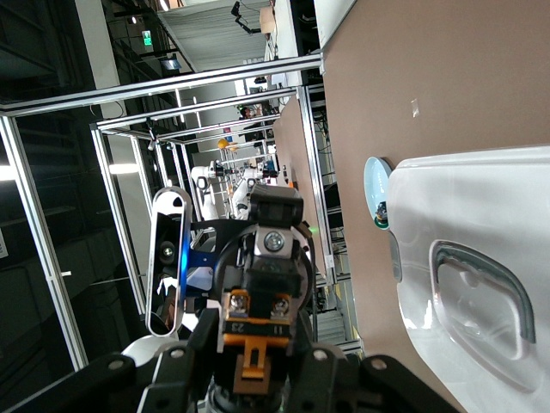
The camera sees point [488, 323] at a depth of 25.2 cm.
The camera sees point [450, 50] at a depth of 48.4 cm.
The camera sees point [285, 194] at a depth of 14.9 cm.
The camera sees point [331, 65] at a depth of 113.7 cm.
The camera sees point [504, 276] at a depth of 22.5 cm.
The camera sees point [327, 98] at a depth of 126.4 cm.
